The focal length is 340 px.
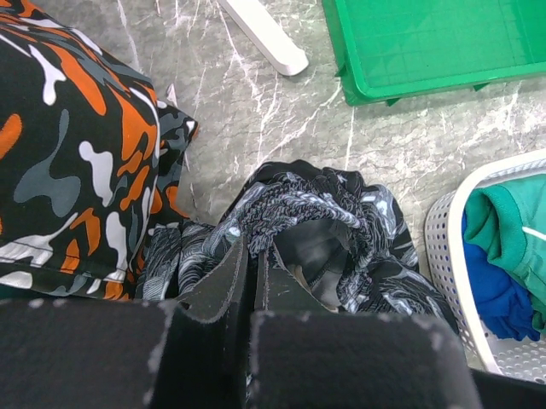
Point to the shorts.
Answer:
(316, 230)

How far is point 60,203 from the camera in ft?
0.423

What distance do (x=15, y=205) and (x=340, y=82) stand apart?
0.378 meters

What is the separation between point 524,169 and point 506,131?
118 millimetres

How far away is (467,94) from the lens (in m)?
0.437

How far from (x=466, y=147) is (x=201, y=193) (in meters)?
0.340

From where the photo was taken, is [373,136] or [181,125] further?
[373,136]

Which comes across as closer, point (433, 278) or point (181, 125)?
point (181, 125)

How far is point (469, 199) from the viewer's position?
1.191ft

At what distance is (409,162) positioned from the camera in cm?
41.4

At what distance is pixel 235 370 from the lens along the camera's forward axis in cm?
6.5

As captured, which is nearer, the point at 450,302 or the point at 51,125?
the point at 51,125

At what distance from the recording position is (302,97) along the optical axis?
1.308 ft

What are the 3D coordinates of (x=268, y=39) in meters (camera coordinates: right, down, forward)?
(-0.004, -0.190, 0.377)

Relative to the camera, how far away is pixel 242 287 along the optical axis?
0.090 meters

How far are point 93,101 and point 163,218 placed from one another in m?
0.202

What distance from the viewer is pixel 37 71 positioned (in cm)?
10.8

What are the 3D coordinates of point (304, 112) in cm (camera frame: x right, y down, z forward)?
(4.0, -11.3, 39.8)
